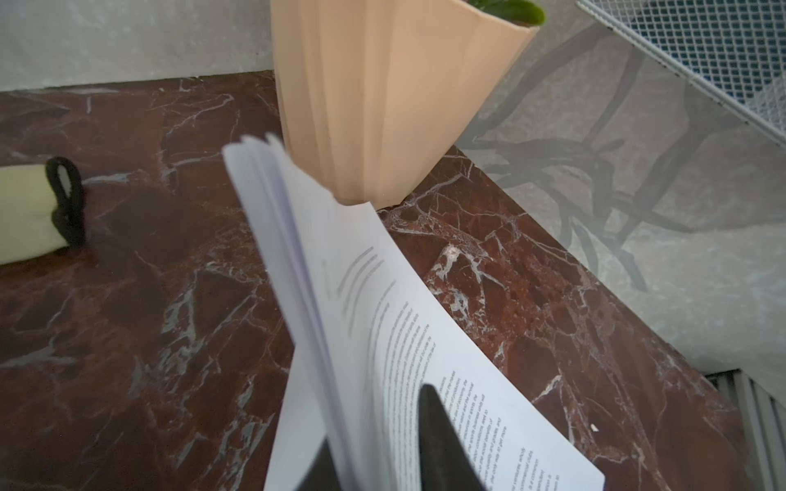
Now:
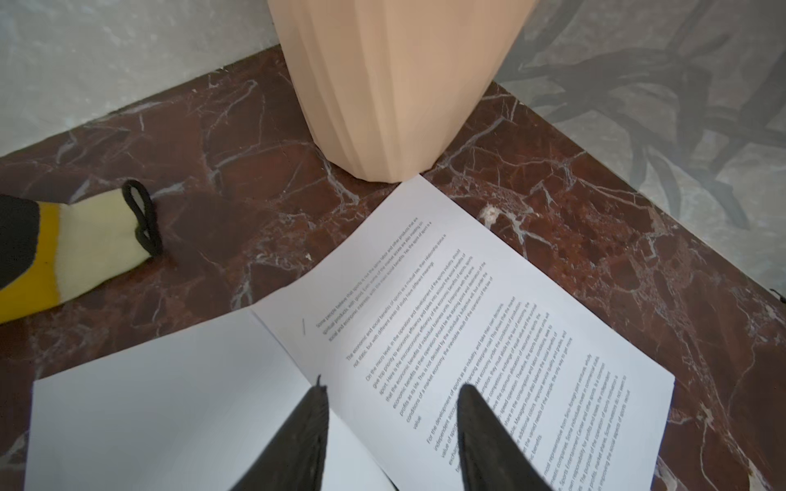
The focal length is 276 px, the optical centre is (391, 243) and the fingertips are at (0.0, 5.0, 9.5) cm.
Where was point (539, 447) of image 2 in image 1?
out of view
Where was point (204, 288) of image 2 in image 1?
[132, 292]
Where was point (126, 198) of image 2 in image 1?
[48, 175]
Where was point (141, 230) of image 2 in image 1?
[61, 214]
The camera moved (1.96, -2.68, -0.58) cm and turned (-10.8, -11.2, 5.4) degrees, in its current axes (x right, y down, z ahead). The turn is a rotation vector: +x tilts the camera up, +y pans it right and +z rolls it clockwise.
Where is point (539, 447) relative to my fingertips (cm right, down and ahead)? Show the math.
Same point in image 1: out of view, so can't triangulate
Depth ≈ 20.9 cm
Right of the camera ≈ 11.2 cm
Down from the camera ≈ 14.5 cm
Offset = (right, down, depth) - fingertips = (11.2, 14.5, 20.9) - (0.0, 5.0, 9.5) = (11.2, 9.5, 11.4) cm
Would closing now pinch that exact spot? no
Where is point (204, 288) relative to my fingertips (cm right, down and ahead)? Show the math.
Same point in image 1: (132, 292)
Lens distortion: small
Corrected for the turn = (132, 292) rotated by (10.8, 11.2, -5.4) degrees = (225, 254)
Parallax in y = 254 - 288 = -34 px
Pixels from centre = 254 - 243 = 11 px
Depth = (focal length * move down - pixels from centre * move ahead) / parallax = (276 * (-2.68) - 11 * (-0.58)) / (-34) = (-739.68 - (-6.38)) / (-34) = -733.3 / (-34) = 21.6 cm
Right of the camera ≈ -14.6 cm
Down from the camera ≈ 3.3 cm
Offset = (right, down, depth) - fingertips = (-14.6, 3.3, 21.6) - (0.0, 5.0, 9.5) = (-14.6, -1.7, 12.1) cm
Would closing now pinch that exact spot? no
